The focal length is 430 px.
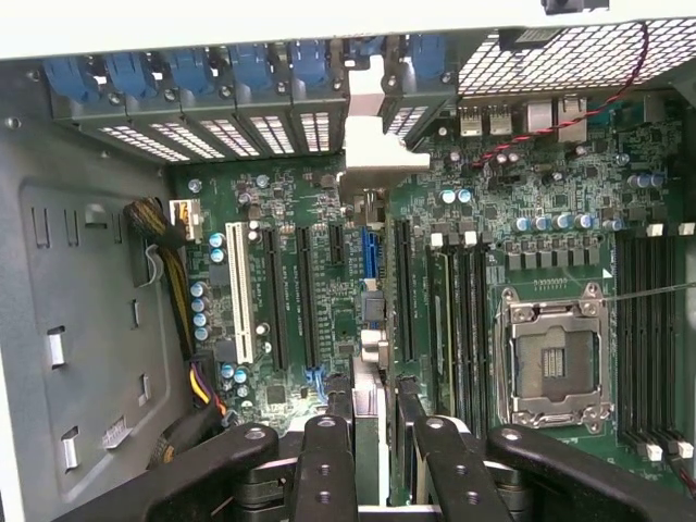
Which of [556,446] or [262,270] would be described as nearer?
[556,446]

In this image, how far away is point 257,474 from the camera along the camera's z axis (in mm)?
101

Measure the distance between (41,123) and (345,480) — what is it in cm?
15.6

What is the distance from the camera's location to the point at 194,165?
263 mm

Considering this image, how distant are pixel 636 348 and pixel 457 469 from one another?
249 millimetres

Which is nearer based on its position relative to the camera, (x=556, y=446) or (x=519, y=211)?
(x=556, y=446)

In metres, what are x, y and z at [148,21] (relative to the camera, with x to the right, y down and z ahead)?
(-0.053, -0.066, 0.114)

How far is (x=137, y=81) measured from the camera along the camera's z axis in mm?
144

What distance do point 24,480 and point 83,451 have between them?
0.03m

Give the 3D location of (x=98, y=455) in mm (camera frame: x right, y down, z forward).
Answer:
(-100, 76, 171)

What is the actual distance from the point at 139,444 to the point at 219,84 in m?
0.17

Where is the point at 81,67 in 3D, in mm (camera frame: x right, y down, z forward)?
(-88, -66, 140)

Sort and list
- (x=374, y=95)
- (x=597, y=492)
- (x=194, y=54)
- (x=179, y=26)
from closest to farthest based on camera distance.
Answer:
1. (x=597, y=492)
2. (x=179, y=26)
3. (x=194, y=54)
4. (x=374, y=95)

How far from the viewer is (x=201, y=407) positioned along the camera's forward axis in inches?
8.78

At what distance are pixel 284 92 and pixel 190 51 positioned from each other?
34 mm

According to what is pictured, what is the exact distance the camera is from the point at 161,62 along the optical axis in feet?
0.48

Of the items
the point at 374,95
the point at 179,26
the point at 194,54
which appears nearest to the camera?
the point at 179,26

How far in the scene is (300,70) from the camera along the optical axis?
0.477 ft

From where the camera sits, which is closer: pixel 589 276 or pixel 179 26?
pixel 179 26

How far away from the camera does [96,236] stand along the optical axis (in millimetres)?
181

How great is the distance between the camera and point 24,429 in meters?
0.13

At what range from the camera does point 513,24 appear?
0.12 metres
